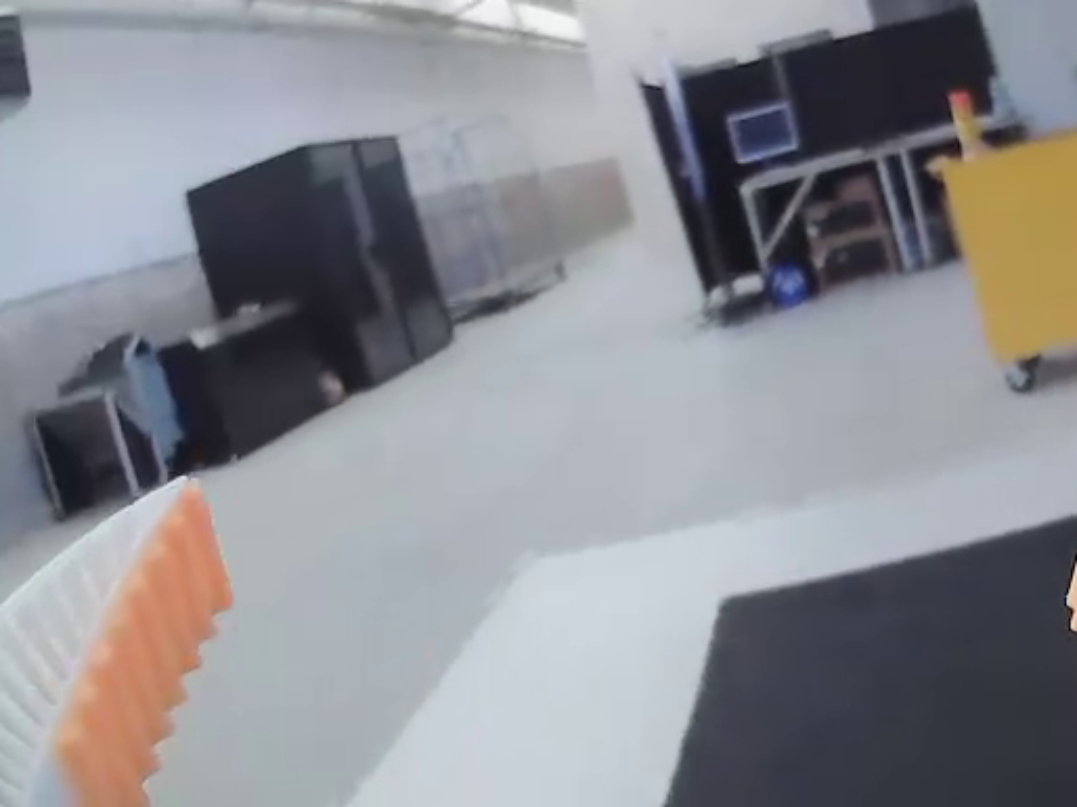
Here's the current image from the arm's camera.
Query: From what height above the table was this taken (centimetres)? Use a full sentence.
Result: The camera is 36.0 centimeters above the table.
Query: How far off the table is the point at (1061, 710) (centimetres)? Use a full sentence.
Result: Measured up from the table, the point at (1061, 710) is at 0.0 centimeters.
